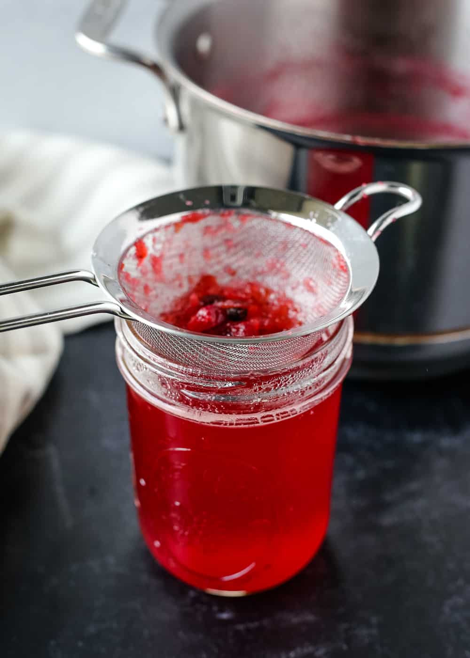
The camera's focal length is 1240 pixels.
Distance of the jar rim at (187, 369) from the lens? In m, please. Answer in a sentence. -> The camera depth at the jar rim at (187, 369) is 0.437 m.
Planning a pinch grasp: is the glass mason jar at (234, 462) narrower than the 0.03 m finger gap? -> no
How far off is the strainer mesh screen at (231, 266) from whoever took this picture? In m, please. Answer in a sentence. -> In camera coordinates, the strainer mesh screen at (231, 266) has a depth of 0.495 m.
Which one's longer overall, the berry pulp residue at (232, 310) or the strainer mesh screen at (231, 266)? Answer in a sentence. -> Physically, out of the strainer mesh screen at (231, 266) and the berry pulp residue at (232, 310), the larger is the strainer mesh screen.
